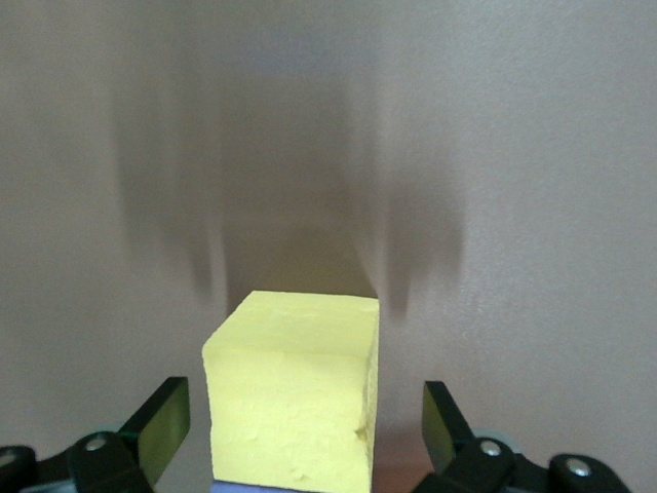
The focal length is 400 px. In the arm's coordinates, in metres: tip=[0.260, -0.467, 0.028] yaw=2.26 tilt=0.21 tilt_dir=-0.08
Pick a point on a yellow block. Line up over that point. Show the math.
Yellow block: at (291, 362)
Where the gripper would land: (306, 401)
Offset right in the picture ≈ 0.000 m
Offset up in the picture ≈ 0.031 m
Picture right, in the arm's axes = (cos(yaw), sin(yaw)) = (cos(2.26), sin(2.26)) = (-0.636, 0.772)
Picture up, in the arm's axes = (-sin(yaw), cos(yaw)) = (-0.772, -0.636)
Move = offset right × picture right + offset up × picture up = 0.000 × (-0.636, 0.772) + 0.031 × (-0.772, -0.636) = (-0.024, -0.020) m
Goal = tip + move = (0.260, -0.467) + (-0.024, -0.020) = (0.236, -0.487) m
Distance to move = √((-0.024)² + (-0.020)²) = 0.031 m
Lined up before moving (within 0.02 m)? 0.031 ≥ 0.02, so no
